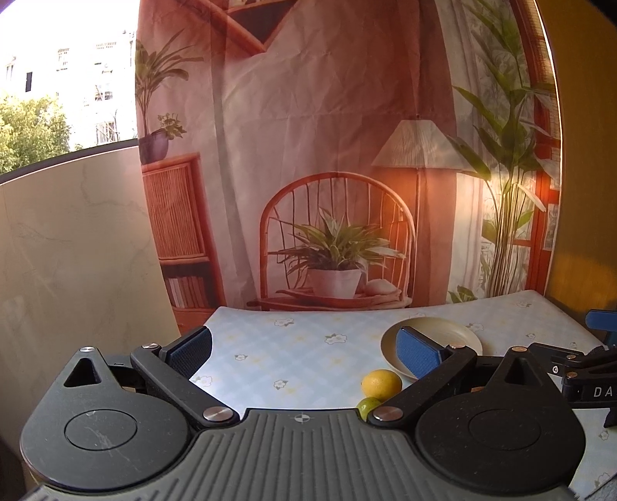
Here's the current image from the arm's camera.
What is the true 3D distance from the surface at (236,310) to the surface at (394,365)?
~42.8 cm

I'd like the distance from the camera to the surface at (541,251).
~67.0 cm

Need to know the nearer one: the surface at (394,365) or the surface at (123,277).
the surface at (394,365)

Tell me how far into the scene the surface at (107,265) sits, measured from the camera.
~82.1 cm

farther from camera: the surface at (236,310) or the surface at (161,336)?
the surface at (161,336)

